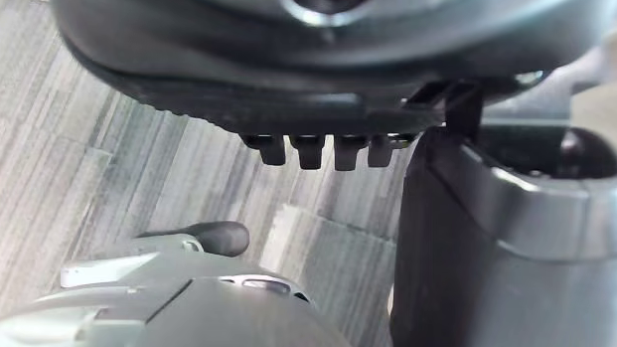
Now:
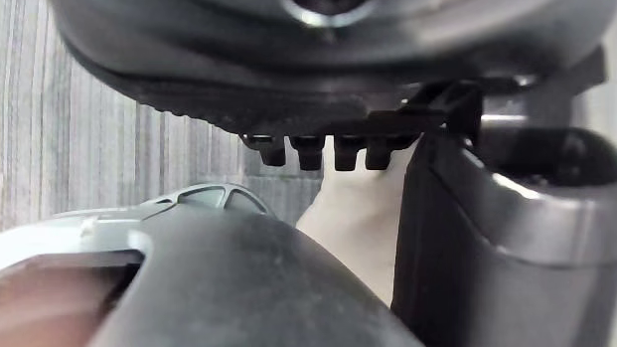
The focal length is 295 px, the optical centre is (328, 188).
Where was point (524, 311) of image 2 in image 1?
moved
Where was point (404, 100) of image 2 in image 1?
on the gripper
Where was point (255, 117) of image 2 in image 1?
on the gripper
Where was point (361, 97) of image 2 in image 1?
on the gripper
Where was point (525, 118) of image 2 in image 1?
moved
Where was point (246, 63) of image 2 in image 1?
on the gripper
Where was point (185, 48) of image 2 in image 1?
on the gripper
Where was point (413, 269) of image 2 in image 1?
on the gripper
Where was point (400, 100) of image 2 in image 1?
on the gripper
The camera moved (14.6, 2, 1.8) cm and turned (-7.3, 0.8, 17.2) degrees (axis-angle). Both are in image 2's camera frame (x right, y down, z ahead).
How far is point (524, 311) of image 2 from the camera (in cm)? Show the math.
Same point in image 1: it moved, so can't triangulate
Depth by eye ≈ 4.2 cm
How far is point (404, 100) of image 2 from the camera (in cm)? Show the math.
Same point in image 1: it moves with the camera, so can't triangulate
Depth by eye ≈ 5.7 cm
